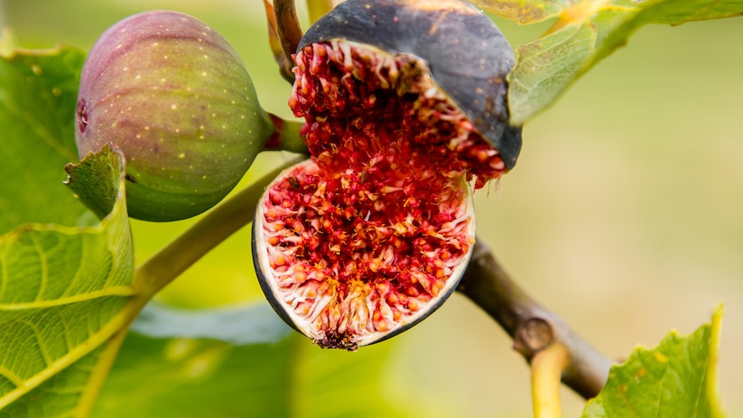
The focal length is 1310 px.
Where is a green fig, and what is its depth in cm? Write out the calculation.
Pixel: (171, 112)
Edge pixels: (129, 16), (212, 206)
Size in the image = √((212 - 129)² + (206 - 16)²) = 207 px
Actual size ≈ 4.5 cm
Depth = focal length · actual size / size in the image = 1310 · 4.5 / 207 = 28.5 cm
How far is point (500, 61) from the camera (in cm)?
26.9
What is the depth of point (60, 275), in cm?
27.6
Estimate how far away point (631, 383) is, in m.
0.263
